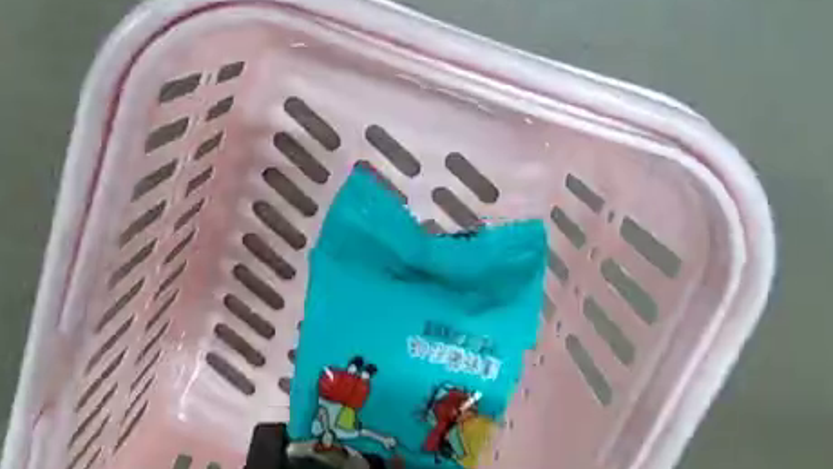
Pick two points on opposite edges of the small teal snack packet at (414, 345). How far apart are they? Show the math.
True size ≈ 4.4 cm
Edges: (304, 312), (519, 377)
Size in the image = sqrt((519 - 304)^2 + (377 - 312)^2) = 225 px
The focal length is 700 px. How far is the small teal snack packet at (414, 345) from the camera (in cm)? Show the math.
Distance from the camera = focal length * true size / size in the image = 700 * 4.4 / 225 = 13.7 cm
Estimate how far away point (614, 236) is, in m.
0.262
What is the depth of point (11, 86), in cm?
34.3
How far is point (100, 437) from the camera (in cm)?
29.1
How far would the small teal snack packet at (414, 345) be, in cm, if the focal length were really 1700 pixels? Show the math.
Distance from the camera = focal length * true size / size in the image = 1700 * 4.4 / 225 = 33.2 cm
